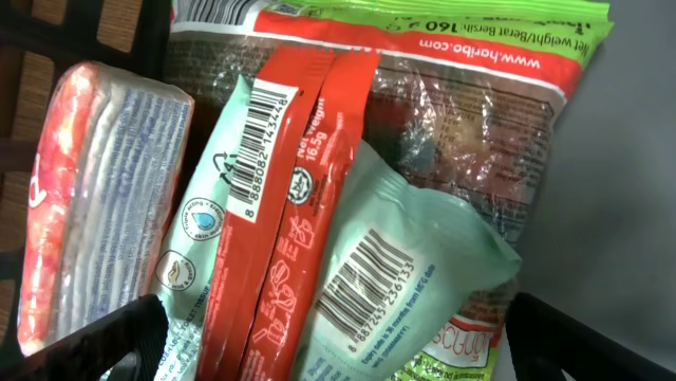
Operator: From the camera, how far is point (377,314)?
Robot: roughly 7.9 cm
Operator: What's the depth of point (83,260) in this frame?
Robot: roughly 8.9 cm
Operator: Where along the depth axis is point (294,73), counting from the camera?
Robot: roughly 8.1 cm
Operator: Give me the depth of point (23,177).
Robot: roughly 10.8 cm
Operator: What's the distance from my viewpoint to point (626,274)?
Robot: roughly 10.3 cm
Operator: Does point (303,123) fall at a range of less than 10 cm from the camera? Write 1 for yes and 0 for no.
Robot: 1
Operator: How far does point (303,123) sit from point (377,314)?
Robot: roughly 4.7 cm
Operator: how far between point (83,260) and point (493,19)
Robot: roughly 13.0 cm
